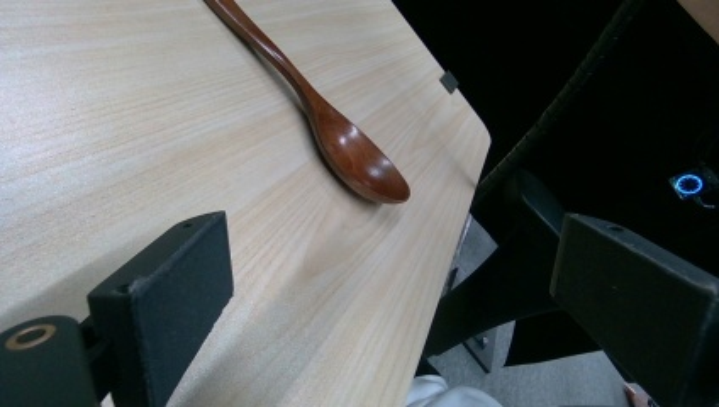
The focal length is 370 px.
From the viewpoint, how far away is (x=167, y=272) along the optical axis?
0.216ft

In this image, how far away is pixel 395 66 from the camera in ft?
1.084

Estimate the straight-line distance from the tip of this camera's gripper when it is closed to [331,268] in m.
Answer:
0.057

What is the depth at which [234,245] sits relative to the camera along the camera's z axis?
0.135 m

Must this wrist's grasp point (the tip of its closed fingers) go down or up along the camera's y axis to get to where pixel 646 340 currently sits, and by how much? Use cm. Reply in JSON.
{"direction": "down", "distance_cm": 1.8}

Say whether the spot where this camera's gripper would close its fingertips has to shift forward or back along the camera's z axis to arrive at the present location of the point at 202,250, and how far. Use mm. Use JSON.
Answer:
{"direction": "back", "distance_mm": 35}

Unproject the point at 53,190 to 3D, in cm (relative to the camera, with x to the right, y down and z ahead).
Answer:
(-8.6, -0.4, 10.3)

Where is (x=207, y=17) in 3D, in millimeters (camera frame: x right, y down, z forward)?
(-76, -93, 184)

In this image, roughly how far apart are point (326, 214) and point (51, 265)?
10.4cm

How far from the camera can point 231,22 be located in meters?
0.188

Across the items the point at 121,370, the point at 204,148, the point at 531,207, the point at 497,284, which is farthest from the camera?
the point at 497,284

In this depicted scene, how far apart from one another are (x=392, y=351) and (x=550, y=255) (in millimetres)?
241

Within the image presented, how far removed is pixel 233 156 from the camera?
15.3 cm

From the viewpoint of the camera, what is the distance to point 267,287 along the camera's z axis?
0.444ft

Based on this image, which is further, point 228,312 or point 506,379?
point 506,379

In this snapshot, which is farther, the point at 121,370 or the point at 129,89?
the point at 129,89

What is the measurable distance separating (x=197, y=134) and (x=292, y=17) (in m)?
0.137

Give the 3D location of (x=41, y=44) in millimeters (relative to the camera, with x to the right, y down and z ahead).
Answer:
(-104, -52, 120)

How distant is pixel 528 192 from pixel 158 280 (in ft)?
1.160

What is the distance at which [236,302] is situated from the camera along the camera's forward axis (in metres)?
0.125

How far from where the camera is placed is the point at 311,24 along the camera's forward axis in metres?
0.256

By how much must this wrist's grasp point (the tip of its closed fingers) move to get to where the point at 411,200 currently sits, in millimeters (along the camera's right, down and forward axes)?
(23, -9, 122)

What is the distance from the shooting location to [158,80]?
145mm

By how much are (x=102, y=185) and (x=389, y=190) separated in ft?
0.411

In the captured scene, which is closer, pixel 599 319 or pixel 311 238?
pixel 599 319

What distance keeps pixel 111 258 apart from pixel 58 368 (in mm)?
63

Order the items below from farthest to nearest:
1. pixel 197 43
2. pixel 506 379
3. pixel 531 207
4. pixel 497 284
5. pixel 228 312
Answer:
pixel 506 379 → pixel 497 284 → pixel 531 207 → pixel 197 43 → pixel 228 312
